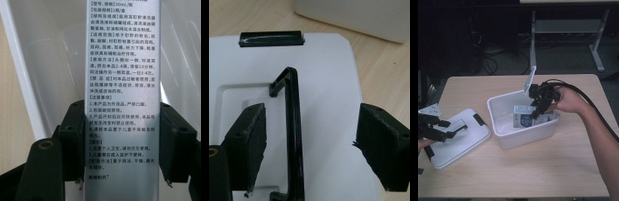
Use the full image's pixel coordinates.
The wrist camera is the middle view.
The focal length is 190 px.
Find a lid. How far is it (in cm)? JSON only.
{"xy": [329, 66], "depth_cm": 19.6}
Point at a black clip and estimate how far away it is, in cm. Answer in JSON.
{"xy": [271, 38], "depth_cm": 20.2}
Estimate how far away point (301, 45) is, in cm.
20.4
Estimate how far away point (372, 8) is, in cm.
20.0
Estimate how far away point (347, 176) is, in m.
0.16
